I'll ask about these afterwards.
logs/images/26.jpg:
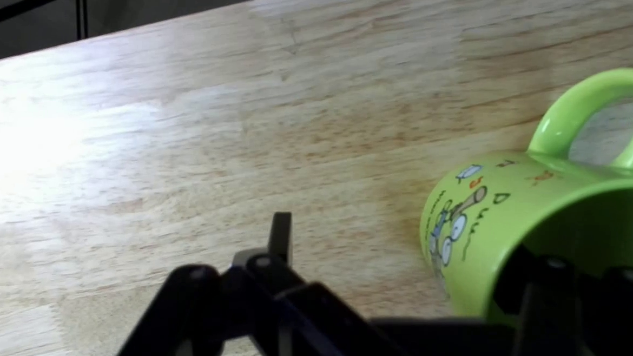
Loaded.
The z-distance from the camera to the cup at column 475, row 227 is 14.5 cm.
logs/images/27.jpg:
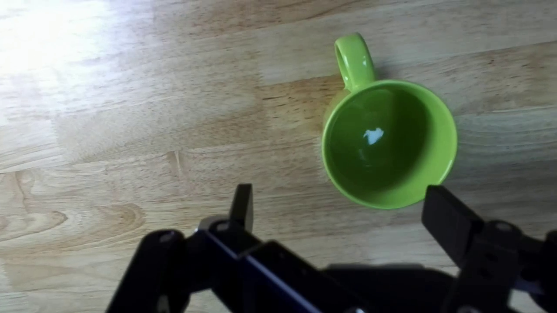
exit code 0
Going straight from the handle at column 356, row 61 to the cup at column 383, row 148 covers 11.0 cm.
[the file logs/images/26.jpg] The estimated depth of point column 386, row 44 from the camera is 20.0 cm.
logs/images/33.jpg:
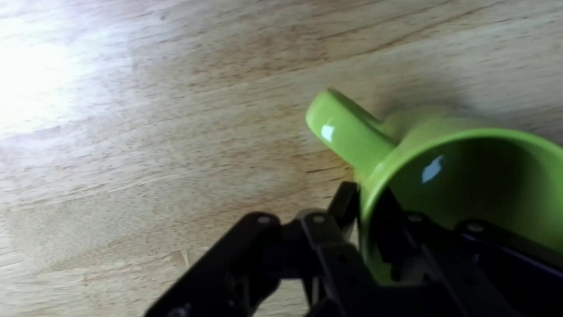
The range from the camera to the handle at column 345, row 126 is 14.6 cm.
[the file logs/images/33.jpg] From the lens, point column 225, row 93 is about 22.4 cm away.
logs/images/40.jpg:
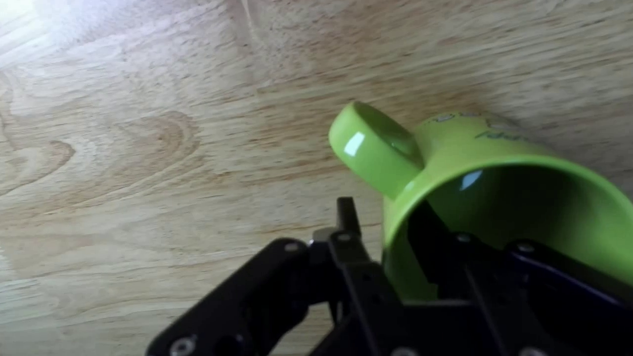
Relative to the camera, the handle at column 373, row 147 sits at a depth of 13.7 cm.
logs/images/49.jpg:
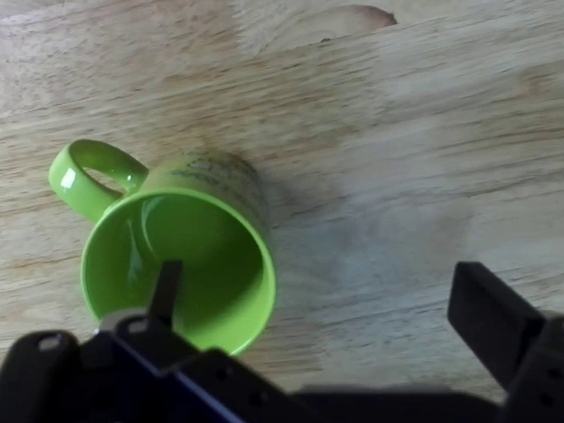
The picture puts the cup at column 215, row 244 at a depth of 30.2 cm.
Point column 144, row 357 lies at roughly 10.1 cm from the camera.
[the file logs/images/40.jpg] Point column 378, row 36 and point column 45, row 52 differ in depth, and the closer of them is point column 378, row 36.
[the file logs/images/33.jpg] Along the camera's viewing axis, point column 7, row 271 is 28.4 cm out.
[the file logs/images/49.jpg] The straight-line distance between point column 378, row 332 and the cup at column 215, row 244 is 12.1 cm.
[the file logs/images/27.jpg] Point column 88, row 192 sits 35.3 cm from the camera.
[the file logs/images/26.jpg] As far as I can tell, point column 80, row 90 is 21.0 cm from the camera.
